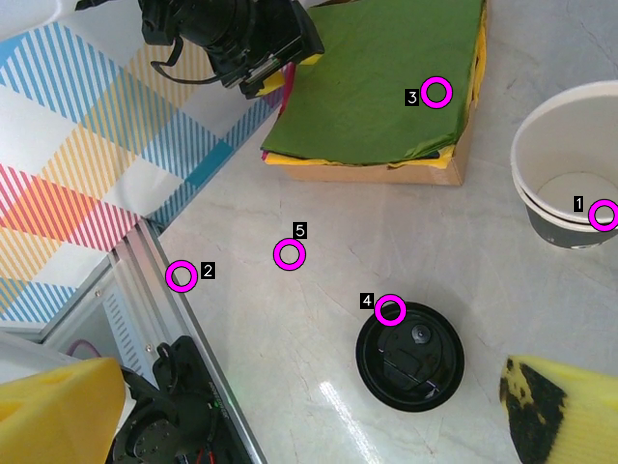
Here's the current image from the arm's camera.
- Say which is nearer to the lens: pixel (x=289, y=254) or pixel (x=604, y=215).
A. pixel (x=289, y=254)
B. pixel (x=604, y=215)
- B. pixel (x=604, y=215)
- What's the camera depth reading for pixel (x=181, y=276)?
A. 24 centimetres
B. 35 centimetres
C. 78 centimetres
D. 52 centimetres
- D. 52 centimetres
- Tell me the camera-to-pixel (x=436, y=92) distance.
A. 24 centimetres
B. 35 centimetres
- B. 35 centimetres
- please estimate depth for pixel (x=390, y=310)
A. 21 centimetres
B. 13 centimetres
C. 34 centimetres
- C. 34 centimetres
